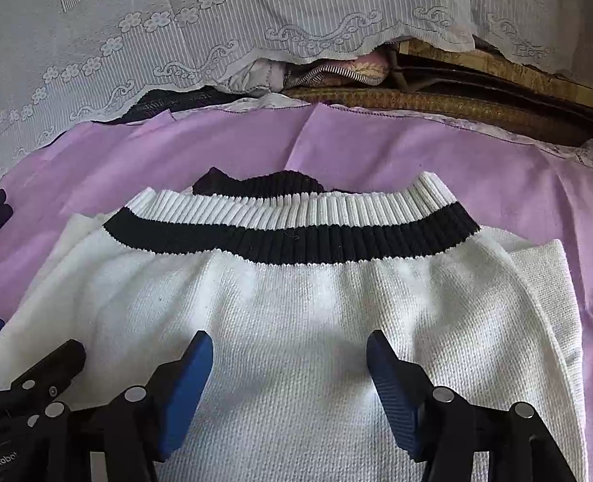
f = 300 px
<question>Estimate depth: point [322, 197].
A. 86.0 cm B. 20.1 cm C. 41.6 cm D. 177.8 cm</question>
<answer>B</answer>
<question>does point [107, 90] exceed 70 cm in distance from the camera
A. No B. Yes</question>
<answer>A</answer>
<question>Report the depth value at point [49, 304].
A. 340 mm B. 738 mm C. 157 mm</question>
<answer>C</answer>
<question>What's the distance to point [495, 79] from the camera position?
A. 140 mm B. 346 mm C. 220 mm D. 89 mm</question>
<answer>B</answer>
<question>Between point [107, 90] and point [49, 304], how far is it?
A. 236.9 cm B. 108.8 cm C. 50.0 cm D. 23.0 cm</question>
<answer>C</answer>
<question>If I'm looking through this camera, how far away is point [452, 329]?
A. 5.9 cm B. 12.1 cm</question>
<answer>B</answer>
